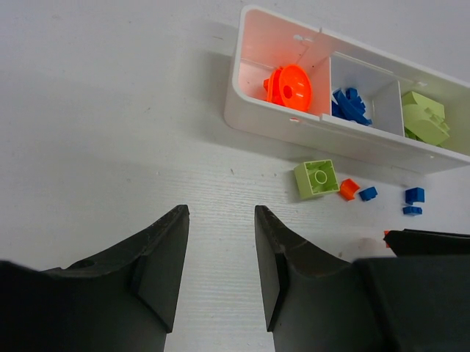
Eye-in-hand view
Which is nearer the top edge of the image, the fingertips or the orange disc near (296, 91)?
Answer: the orange disc near (296, 91)
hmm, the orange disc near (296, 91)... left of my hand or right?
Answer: right
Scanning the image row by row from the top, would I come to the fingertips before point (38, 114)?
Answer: no
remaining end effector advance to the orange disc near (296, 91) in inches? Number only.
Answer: 6.3
